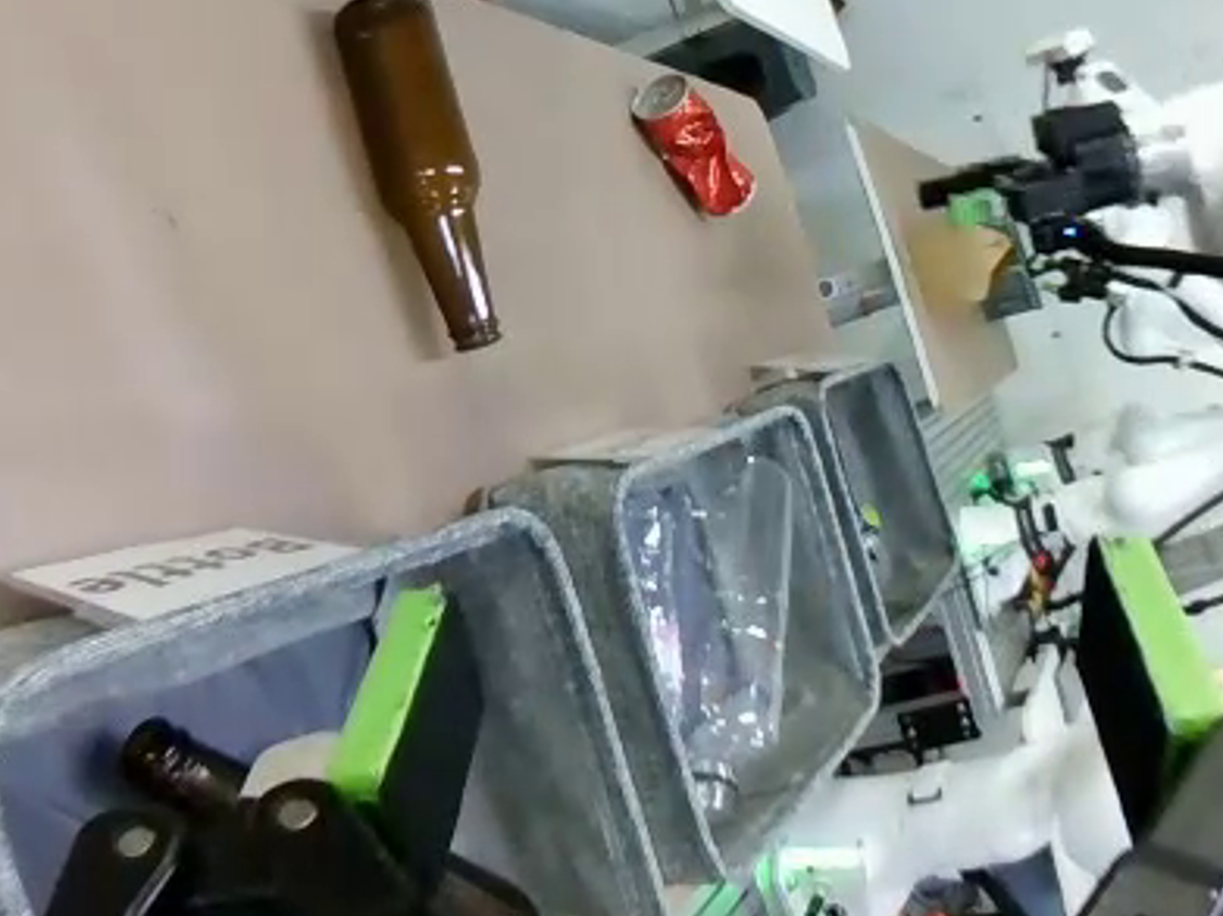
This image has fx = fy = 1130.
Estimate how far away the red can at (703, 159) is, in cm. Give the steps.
Real size ~ 12.9 cm
Opposite edges: (648, 82), (737, 207)
Size in the image = sqrt((737 - 648)**2 + (207 - 82)**2) = 153 px
Distance from the camera = focal length * real size / size in the image = 1130 * 12.9 / 153 = 95.3 cm
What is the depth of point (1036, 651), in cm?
234.9
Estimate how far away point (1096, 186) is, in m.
0.83
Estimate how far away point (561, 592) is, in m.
0.46
